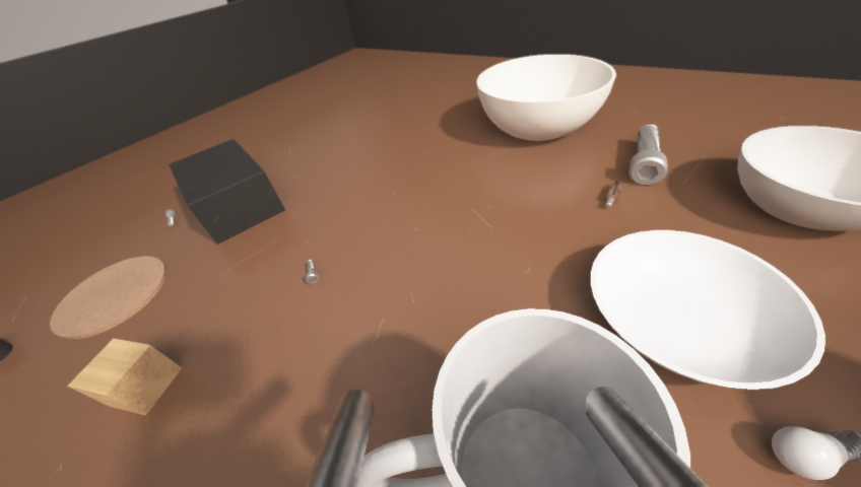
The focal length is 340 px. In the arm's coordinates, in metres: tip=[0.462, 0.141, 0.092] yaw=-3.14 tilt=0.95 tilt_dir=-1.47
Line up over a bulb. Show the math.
Bulb: at (815, 450)
Spot straight below the gripper: (485, 476)
Gap right in the picture ≈ 0.149 m
Gap up in the picture ≈ 0.001 m
Picture right, in the arm's axes = (cos(yaw), sin(yaw)) = (cos(-3.14), sin(-3.14)) = (-1.000, -0.002)
Picture up, in the arm's axes = (-sin(yaw), cos(yaw)) = (0.002, -1.000)
Move = gap right × picture right + gap up × picture up = 0.149 × (-1.000, -0.002) + 0.001 × (0.002, -1.000) = (-0.149, -0.001) m
New position = tip + move = (0.462, 0.141) + (-0.149, -0.001) = (0.313, 0.140) m
Distance to move = √((-0.149)² + (-0.001)²) = 0.149 m
Lined up before the move (within 0.02 m)? 0.149 ≥ 0.02, so no
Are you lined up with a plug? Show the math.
Plug: at (613, 194)
Spot straight below the gripper: (485, 476)
Gap right in the picture ≈ 0.146 m
Gap up in the picture ≈ 0.213 m
Picture right, in the arm's axes = (cos(yaw), sin(yaw)) = (cos(-3.14), sin(-3.14)) = (-1.000, -0.002)
Picture up, in the arm's axes = (-sin(yaw), cos(yaw)) = (0.002, -1.000)
Move = gap right × picture right + gap up × picture up = 0.146 × (-1.000, -0.002) + 0.213 × (0.002, -1.000) = (-0.146, -0.213) m
New position = tip + move = (0.462, 0.141) + (-0.146, -0.213) = (0.316, -0.072) m
Distance to move = √((-0.146)² + (-0.213)²) = 0.258 m
Lined up (within 0.02 m)? 0.258 ≥ 0.02, so no
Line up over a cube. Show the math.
Cube: at (127, 376)
Spot straight below the gripper: (485, 476)
Gap right in the picture ≈ -0.220 m
Gap up in the picture ≈ 0.056 m
Picture right, in the arm's axes = (cos(yaw), sin(yaw)) = (cos(-3.14), sin(-3.14)) = (-1.000, -0.002)
Picture up, in the arm's axes = (-sin(yaw), cos(yaw)) = (0.002, -1.000)
Move = gap right × picture right + gap up × picture up = -0.220 × (-1.000, -0.002) + 0.056 × (0.002, -1.000) = (0.220, -0.056) m
New position = tip + move = (0.462, 0.141) + (0.220, -0.056) = (0.682, 0.085) m
Distance to move = √(0.220² + (-0.056)²) = 0.227 m
Lined up before the move (within 0.02 m)? 0.227 ≥ 0.02, so no
